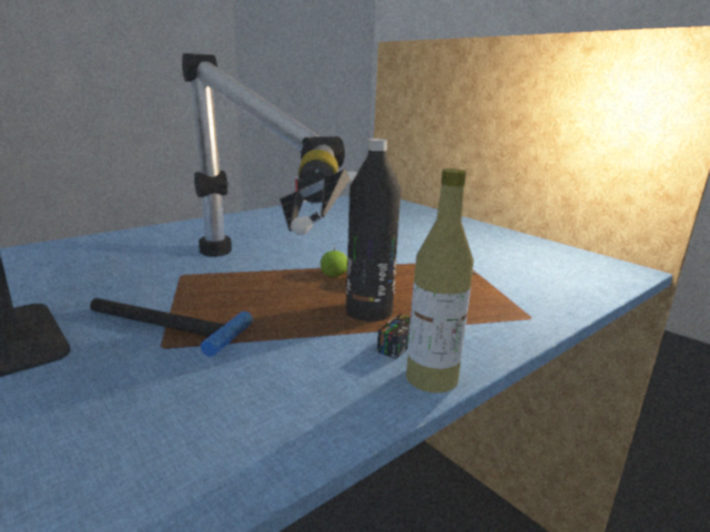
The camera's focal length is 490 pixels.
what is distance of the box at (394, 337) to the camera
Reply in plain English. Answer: Seen from the camera, the box at (394, 337) lies at a depth of 29.2in.
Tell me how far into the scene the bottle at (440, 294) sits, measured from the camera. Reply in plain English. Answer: Measured from the camera, the bottle at (440, 294) is 24.5in away.
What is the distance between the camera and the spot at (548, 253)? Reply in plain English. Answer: The camera's distance to the spot at (548, 253) comes out to 49.6in.
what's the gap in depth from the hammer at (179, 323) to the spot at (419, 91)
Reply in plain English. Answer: The spot at (419, 91) is farther from the camera than the hammer at (179, 323) by 31.9in.
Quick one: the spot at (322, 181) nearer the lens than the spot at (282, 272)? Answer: yes
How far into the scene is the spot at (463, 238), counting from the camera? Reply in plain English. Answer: Seen from the camera, the spot at (463, 238) lies at a depth of 24.3in.
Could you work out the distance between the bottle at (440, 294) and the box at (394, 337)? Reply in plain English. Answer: In the real scene, the bottle at (440, 294) and the box at (394, 337) are separated by 5.9in, point to point.
